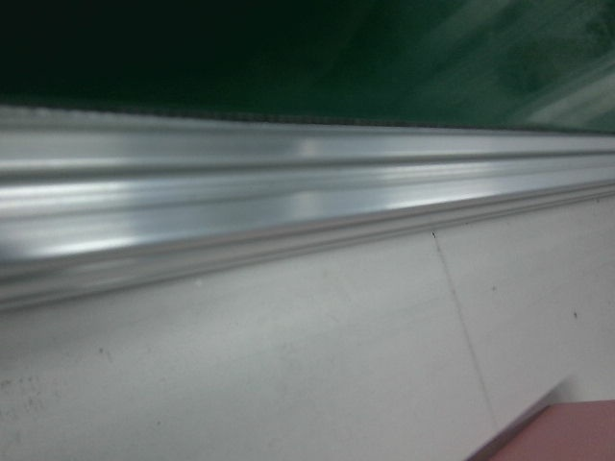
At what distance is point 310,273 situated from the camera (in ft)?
1.09

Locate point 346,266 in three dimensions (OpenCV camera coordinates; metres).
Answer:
(0.030, 0.028, 0.354)

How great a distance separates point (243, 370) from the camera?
0.28 m

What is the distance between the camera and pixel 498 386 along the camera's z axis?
416 millimetres

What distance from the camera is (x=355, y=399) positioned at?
0.32 metres

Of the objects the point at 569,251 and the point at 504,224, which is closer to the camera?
the point at 504,224

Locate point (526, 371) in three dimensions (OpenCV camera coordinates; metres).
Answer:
(0.219, 0.142, 0.447)

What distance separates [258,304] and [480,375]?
23.4 cm

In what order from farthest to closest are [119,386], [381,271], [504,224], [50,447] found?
1. [504,224]
2. [381,271]
3. [119,386]
4. [50,447]

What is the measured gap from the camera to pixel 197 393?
26.3 cm

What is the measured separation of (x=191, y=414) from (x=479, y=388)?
26.8 centimetres

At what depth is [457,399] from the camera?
38.2 cm

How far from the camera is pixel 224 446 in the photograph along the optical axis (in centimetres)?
26.3

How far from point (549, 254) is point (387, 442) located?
0.34 meters

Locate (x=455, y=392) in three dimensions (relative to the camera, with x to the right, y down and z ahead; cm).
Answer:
(12.6, 13.9, 38.2)

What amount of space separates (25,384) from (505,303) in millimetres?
421

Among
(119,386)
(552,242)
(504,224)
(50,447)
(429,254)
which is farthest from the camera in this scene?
(552,242)

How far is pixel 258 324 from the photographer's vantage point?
29.6cm

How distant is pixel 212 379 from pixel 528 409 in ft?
1.08

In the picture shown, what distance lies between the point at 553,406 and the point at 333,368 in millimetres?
269

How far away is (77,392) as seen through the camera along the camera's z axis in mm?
229

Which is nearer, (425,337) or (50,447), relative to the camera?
(50,447)

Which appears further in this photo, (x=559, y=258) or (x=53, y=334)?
(x=559, y=258)
